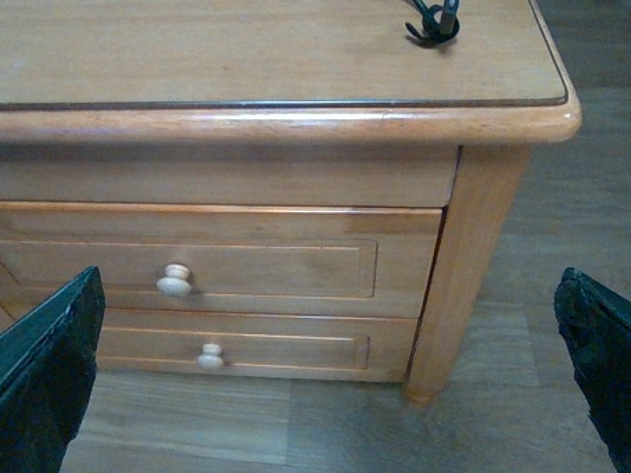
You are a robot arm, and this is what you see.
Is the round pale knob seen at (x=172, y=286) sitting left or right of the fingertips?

left

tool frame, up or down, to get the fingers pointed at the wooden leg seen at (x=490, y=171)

down

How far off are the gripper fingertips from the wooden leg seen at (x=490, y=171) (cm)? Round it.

24 centimetres

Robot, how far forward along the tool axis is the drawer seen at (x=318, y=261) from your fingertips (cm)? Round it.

23 centimetres

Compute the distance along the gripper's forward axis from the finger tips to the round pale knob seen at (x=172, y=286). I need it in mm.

222 millimetres

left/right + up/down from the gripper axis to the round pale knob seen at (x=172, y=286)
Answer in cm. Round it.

8 centimetres to the left / 21 centimetres down

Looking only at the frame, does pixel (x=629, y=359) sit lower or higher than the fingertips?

lower

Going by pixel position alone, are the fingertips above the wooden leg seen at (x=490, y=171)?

no

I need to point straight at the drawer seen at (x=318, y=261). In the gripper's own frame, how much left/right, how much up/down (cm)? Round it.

2 centimetres to the right / 19 centimetres down

